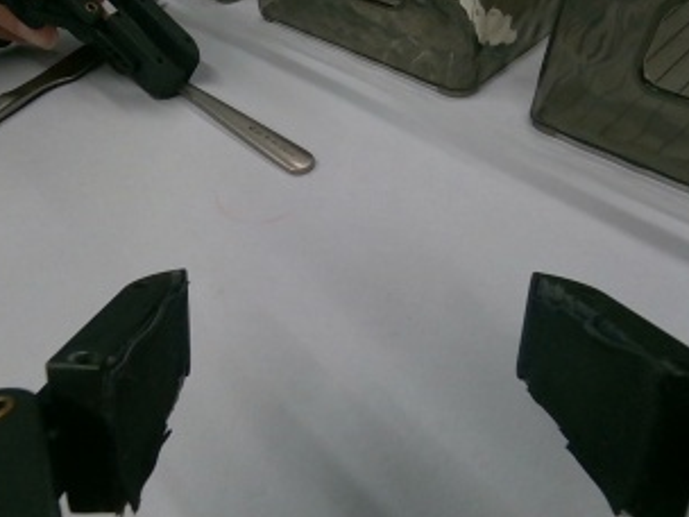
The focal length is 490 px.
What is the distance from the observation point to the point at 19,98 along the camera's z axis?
9.81 inches

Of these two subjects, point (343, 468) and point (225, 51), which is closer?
point (343, 468)

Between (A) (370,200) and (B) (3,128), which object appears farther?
(B) (3,128)

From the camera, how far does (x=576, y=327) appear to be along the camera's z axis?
81 millimetres

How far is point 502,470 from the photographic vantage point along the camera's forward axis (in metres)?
0.13

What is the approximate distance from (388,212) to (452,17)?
8.8 centimetres

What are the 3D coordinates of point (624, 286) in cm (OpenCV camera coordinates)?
(8.6, 0.9, 15.8)

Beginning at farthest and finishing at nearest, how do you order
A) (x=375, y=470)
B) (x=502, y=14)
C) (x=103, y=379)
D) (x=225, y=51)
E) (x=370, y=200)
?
(x=225, y=51), (x=502, y=14), (x=370, y=200), (x=375, y=470), (x=103, y=379)

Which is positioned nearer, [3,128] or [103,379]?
[103,379]

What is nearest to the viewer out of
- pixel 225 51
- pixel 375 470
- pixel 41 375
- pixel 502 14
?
pixel 375 470

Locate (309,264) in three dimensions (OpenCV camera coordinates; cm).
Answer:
(-1.3, 0.2, 17.2)

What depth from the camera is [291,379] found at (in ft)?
0.48

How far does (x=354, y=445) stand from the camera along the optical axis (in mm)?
132

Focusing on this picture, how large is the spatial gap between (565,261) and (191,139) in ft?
0.54

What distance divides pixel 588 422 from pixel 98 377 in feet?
0.24

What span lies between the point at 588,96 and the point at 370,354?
0.412ft

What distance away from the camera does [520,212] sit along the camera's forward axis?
0.593 ft

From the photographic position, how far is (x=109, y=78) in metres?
0.27

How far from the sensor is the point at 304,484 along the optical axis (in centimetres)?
12.6

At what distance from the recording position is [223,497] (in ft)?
0.41

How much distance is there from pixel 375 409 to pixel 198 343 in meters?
0.06

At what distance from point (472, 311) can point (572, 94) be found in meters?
0.10

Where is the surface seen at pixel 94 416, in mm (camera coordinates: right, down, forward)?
(-33, 21, 61)
